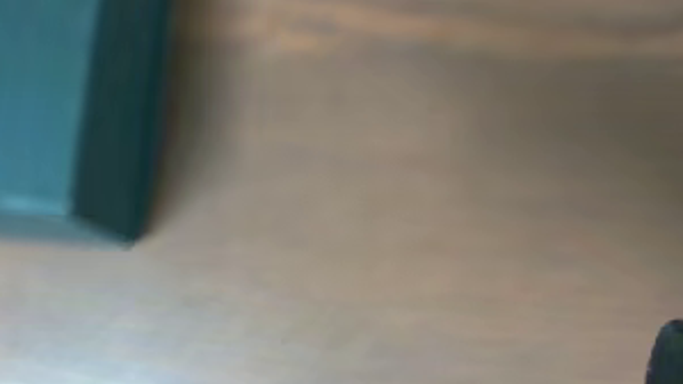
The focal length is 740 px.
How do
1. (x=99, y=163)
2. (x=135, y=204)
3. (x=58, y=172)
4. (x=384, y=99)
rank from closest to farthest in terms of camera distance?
1. (x=58, y=172)
2. (x=99, y=163)
3. (x=135, y=204)
4. (x=384, y=99)

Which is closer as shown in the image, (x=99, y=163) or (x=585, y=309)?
(x=99, y=163)

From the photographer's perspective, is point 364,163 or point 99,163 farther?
point 364,163

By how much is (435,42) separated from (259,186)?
0.102 metres

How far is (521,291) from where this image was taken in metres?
0.312

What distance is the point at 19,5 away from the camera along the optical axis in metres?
0.249

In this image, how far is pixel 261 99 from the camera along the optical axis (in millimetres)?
331

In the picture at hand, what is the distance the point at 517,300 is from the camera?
0.311 m

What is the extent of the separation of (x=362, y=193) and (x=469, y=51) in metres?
0.080

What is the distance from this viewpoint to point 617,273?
313mm

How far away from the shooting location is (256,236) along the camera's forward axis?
0.318 metres

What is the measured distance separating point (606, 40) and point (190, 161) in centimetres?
19.1

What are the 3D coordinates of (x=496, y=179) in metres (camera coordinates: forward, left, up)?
(0.321, -0.065, 0.006)

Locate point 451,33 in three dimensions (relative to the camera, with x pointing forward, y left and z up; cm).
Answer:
(33.5, -4.9, 7.2)

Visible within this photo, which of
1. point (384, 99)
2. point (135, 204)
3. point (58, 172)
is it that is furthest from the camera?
point (384, 99)

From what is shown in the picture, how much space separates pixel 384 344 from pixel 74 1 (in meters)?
0.179

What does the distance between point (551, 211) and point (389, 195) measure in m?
0.067

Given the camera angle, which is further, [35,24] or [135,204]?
[135,204]

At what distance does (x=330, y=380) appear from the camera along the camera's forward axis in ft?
1.006

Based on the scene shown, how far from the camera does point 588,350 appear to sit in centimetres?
30.7

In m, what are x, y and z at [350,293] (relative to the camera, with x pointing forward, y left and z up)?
(0.313, -0.003, -0.041)

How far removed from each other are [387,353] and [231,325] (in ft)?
0.210

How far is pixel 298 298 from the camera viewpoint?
31.3 centimetres
